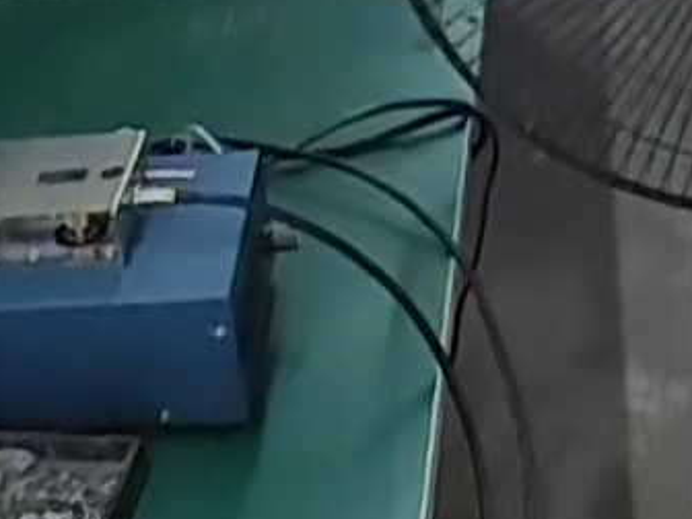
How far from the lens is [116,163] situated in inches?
22.06

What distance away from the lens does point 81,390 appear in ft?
1.816

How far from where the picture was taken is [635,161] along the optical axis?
2.312 feet

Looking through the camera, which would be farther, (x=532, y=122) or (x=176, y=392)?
(x=532, y=122)

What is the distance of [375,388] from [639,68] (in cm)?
20.8

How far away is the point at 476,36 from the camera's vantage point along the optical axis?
0.709 m

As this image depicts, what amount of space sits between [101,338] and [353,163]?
9.03 inches

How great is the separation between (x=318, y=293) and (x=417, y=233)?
0.356 ft

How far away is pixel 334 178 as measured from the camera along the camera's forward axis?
718 mm

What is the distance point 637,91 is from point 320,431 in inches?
9.14

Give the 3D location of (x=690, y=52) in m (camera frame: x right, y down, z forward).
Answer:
(0.165, -0.099, 0.643)

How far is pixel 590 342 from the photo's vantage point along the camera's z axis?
1.813 m

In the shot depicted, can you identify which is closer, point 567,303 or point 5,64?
point 5,64

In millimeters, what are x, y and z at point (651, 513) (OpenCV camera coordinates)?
(356, 296, 1567)

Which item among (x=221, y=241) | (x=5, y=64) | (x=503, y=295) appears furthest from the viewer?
(x=503, y=295)

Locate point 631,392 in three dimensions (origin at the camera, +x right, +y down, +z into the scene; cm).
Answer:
(35.5, 16.5, 167.5)

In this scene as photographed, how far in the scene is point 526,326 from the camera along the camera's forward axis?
175.9 cm

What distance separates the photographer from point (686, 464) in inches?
64.86

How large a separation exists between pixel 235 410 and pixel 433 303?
15.9 centimetres

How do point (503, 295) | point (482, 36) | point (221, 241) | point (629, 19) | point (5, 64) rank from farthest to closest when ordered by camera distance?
point (503, 295) > point (5, 64) > point (482, 36) > point (629, 19) > point (221, 241)

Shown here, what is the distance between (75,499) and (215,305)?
9.3 centimetres

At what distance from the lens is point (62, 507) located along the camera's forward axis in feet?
1.714

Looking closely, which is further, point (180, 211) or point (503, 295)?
point (503, 295)
